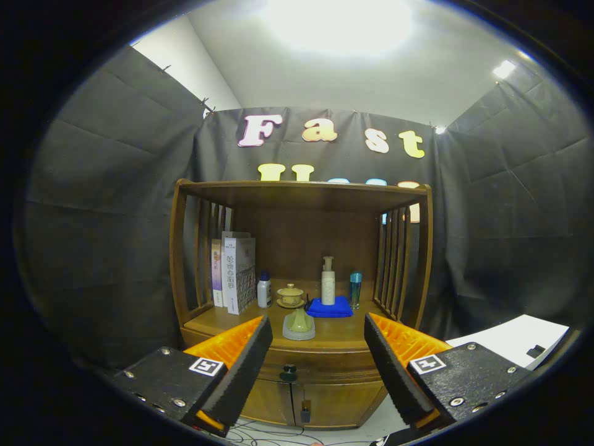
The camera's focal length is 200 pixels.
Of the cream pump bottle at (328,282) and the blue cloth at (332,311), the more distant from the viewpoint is the cream pump bottle.
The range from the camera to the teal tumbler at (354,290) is 578 mm.
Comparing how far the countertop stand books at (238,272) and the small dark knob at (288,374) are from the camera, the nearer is the small dark knob.
